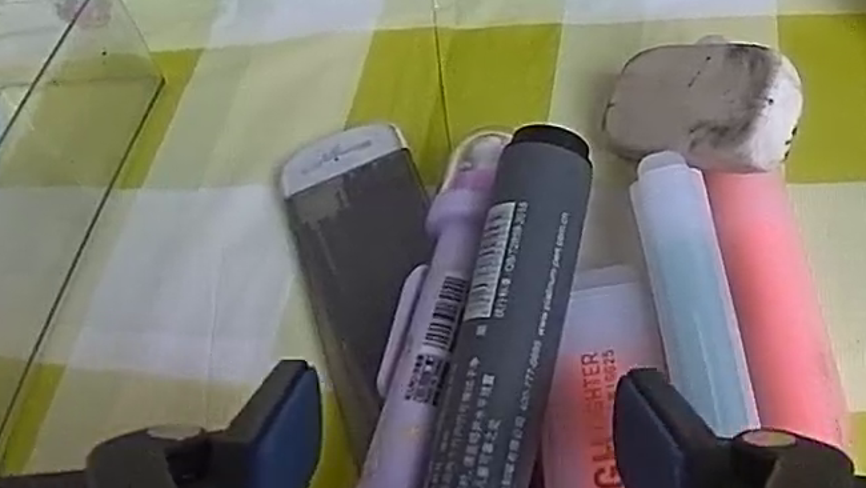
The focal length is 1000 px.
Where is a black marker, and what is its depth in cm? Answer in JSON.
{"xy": [488, 426], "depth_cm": 16.5}
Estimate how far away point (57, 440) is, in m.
0.214
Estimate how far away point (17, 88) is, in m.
0.309
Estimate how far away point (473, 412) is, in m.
0.167
